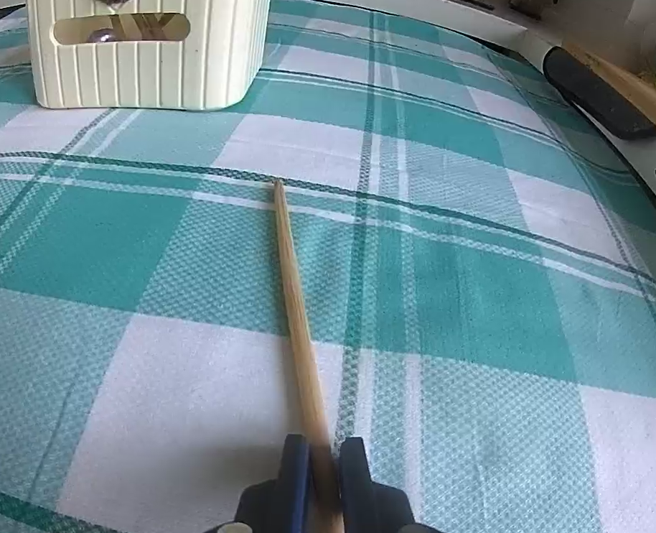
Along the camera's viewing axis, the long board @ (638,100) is 13.5 in out.
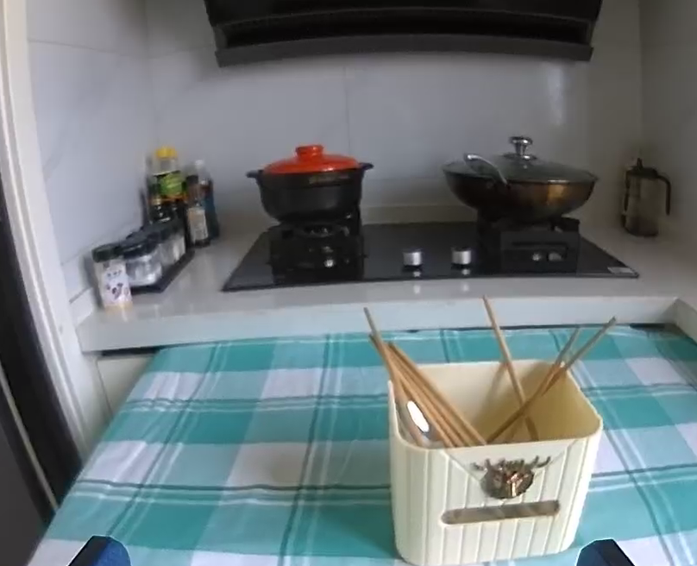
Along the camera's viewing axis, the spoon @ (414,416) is 17.4 in out.
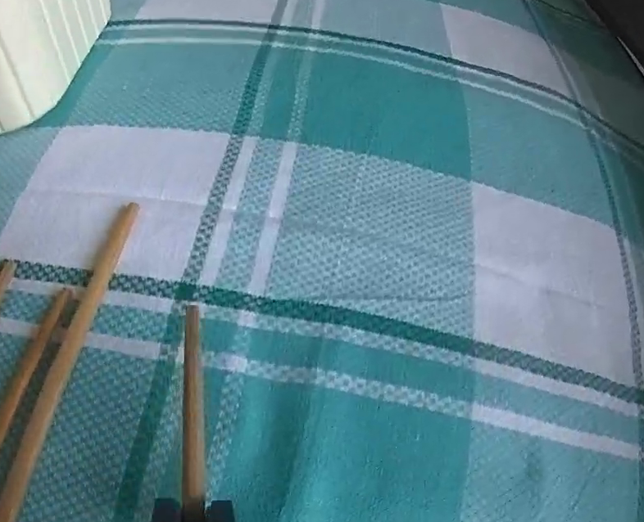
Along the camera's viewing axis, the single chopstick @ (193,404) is 5.0 in out.
